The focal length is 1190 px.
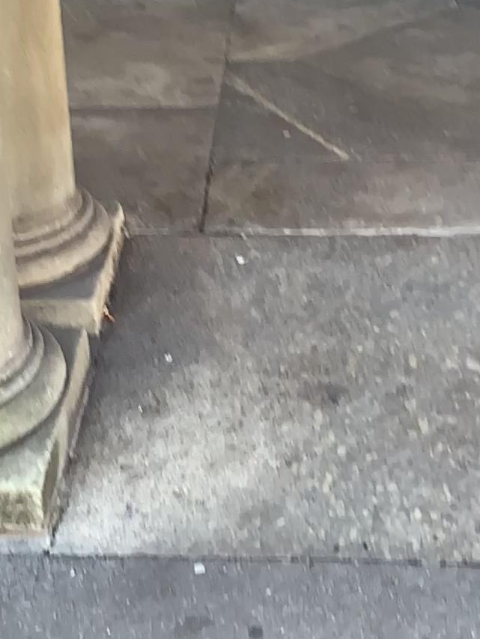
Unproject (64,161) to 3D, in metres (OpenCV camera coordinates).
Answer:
(-0.42, -0.38, 2.83)

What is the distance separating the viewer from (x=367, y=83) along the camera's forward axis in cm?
438

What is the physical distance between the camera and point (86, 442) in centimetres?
248

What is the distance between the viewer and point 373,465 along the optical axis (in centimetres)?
242

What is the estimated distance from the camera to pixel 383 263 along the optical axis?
313 centimetres

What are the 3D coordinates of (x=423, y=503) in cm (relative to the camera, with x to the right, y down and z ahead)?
(35, 35, 231)

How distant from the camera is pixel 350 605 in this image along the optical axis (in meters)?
2.08

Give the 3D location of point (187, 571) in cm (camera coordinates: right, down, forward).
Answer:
(-9, 45, 216)

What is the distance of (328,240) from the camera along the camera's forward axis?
3.24m

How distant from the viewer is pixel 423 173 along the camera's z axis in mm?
3618

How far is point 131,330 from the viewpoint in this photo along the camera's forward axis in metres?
2.85

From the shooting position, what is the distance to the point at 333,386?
2646mm
